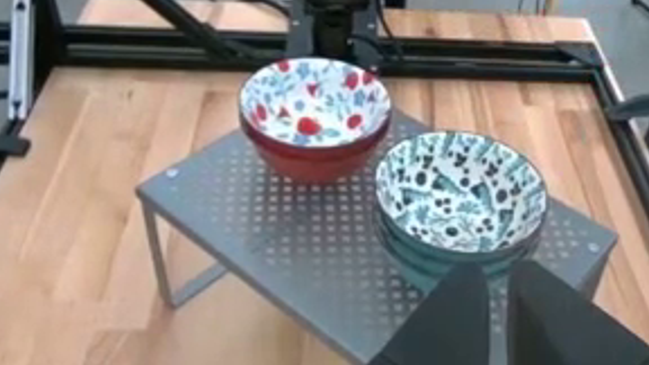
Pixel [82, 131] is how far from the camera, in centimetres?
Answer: 88.1 centimetres
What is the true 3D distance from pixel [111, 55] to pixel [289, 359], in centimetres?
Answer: 51.3 centimetres
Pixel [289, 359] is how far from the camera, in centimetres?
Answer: 65.7 centimetres
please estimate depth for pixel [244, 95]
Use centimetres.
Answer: 57.9 centimetres
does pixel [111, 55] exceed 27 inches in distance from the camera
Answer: Yes
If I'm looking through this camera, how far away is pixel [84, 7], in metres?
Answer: 1.059 metres
